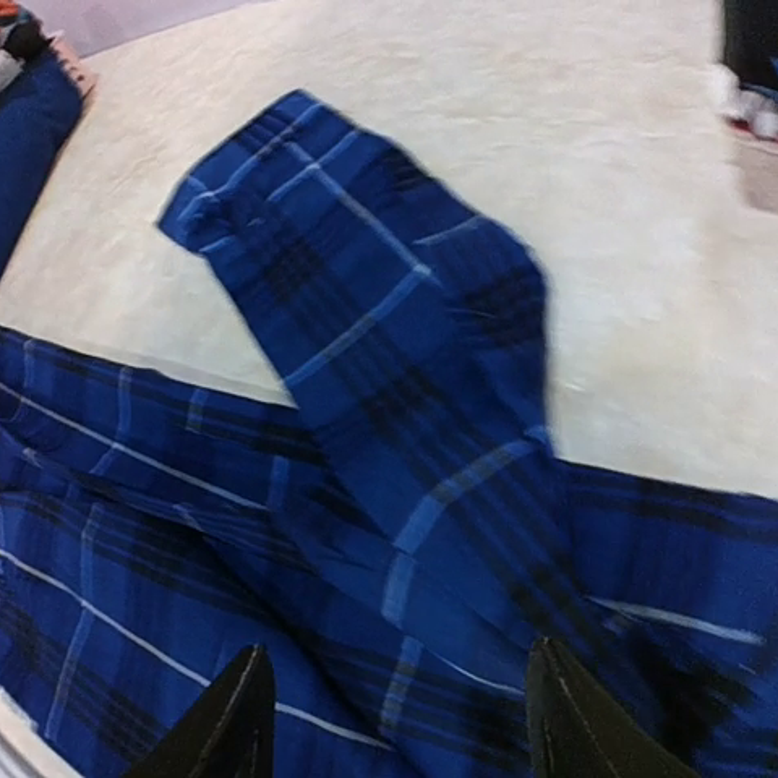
How much does the wrist need to advance for the fingertips to be even with the navy garment at x=140, y=525? -> about 6.2 in
Does aligning the hand with the navy garment at x=140, y=525 involve moving right? -> no
